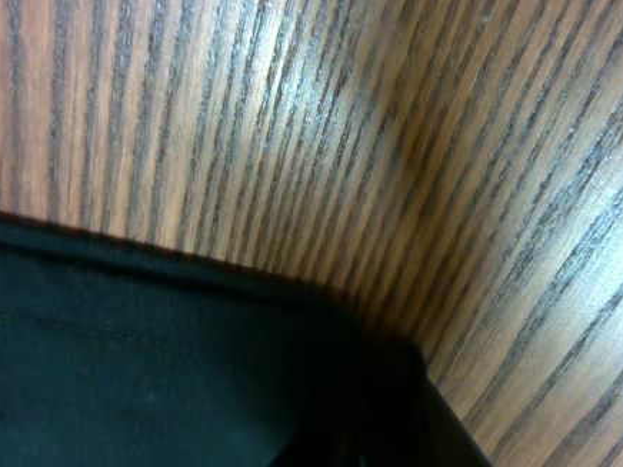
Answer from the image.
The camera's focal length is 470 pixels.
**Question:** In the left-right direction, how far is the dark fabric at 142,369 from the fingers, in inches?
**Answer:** 1.9 inches to the left

